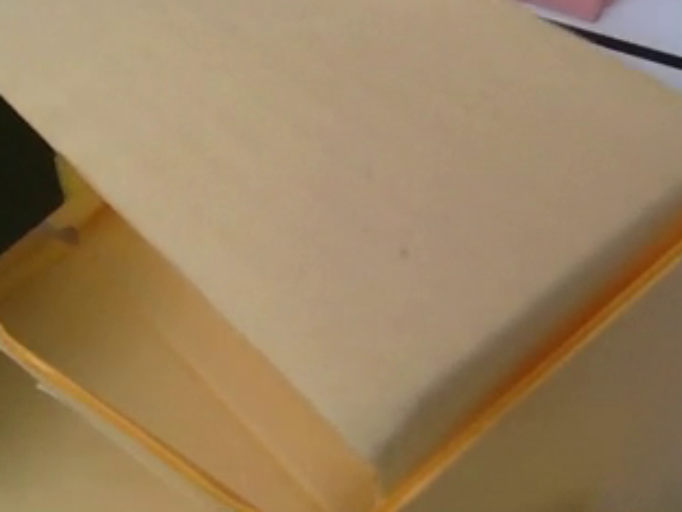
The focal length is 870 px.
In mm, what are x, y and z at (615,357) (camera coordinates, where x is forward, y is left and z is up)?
(70, -23, -8)

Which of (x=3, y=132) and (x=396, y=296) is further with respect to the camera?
(x=3, y=132)

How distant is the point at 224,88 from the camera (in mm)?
77

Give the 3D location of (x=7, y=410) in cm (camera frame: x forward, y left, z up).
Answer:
(19.2, 7.3, -3.4)

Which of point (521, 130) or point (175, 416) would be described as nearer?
point (521, 130)

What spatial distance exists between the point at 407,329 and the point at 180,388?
0.131 metres

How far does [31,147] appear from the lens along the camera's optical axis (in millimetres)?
164

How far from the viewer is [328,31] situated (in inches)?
3.16

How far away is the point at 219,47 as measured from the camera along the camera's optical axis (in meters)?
0.081

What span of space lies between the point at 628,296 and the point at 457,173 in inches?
0.64

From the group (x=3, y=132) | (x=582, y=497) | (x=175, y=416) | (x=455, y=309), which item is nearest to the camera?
(x=455, y=309)

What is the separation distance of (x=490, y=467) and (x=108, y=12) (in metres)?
0.056

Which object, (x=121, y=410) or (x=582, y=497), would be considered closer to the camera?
(x=582, y=497)

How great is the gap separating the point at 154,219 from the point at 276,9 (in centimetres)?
2.6

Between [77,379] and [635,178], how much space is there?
152 mm

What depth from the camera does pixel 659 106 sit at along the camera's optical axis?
7.0 centimetres

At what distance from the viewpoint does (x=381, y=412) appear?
57 millimetres

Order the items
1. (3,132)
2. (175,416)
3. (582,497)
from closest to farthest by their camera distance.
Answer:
(582,497), (3,132), (175,416)

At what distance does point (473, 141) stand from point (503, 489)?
0.029 m

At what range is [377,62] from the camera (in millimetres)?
77

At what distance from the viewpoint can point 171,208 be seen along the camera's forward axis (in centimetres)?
6.9

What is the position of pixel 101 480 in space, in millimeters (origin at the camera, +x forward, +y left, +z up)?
(177, 48, -45)

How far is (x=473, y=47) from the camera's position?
0.252 feet
